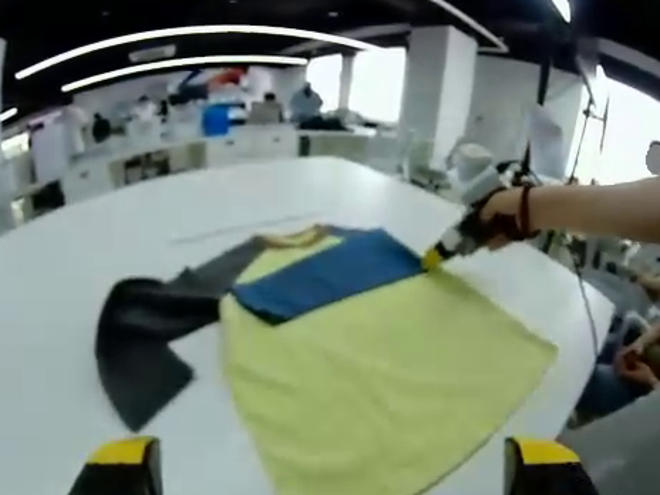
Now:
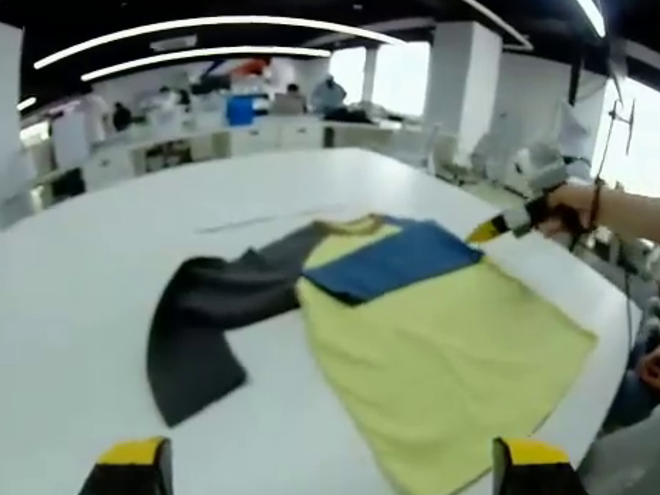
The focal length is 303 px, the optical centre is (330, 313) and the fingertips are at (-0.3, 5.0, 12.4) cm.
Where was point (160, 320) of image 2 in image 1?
[103, 337]
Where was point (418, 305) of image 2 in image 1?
[347, 321]
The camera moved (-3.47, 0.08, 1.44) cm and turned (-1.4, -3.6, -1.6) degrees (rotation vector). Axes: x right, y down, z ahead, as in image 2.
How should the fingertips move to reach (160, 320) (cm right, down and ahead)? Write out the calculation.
In image 1: (103, 337)
Lens distortion: too large to triangulate
Depth ≈ 27.8 cm
Right of the camera ≈ -17.6 cm
Down from the camera ≈ 0.7 cm
From the fingertips = (right, down, depth) - fingertips = (-17.6, 0.7, 27.8) - (-0.3, 5.0, 12.4) = (-17.3, -4.3, 15.4) cm
Would closing now pinch that exact spot? no
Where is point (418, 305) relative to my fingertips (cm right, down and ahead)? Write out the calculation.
In image 1: (347, 321)
Lens distortion: too large to triangulate
Depth ≈ 34.8 cm
Right of the camera ≈ 10.5 cm
Down from the camera ≈ -1.0 cm
From the fingertips = (right, down, depth) - fingertips = (10.5, -1.0, 34.8) - (-0.3, 5.0, 12.4) = (10.8, -6.0, 22.4) cm
Would closing now pinch that exact spot? no
